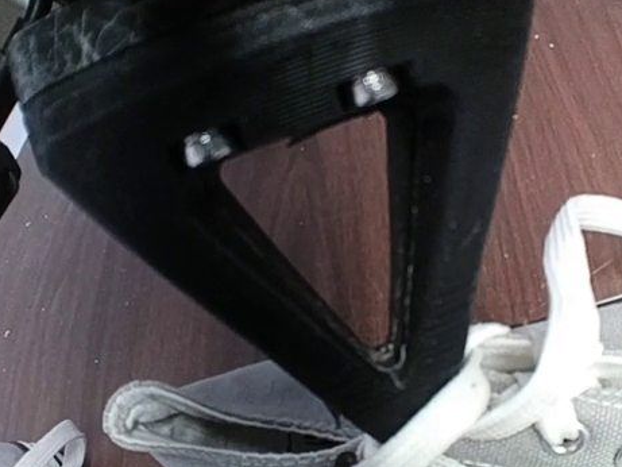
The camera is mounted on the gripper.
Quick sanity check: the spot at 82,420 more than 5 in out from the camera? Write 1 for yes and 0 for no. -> 1
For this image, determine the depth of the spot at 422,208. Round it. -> Looking through the camera, the spot at 422,208 is about 2 in away.
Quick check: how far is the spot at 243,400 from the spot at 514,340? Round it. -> The direct distance between the spot at 243,400 and the spot at 514,340 works out to 3 in.
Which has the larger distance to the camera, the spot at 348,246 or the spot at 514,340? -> Of the spot at 348,246 and the spot at 514,340, the more remote from the camera is the spot at 348,246.
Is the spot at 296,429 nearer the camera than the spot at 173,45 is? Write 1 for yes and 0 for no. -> 0
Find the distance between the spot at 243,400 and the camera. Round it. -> The spot at 243,400 sits 5 in from the camera.
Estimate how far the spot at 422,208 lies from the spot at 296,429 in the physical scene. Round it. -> The segment joining the spot at 296,429 and the spot at 422,208 has a length of 3 in.
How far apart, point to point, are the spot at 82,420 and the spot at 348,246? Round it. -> Between the spot at 82,420 and the spot at 348,246, the distance is 7 in.
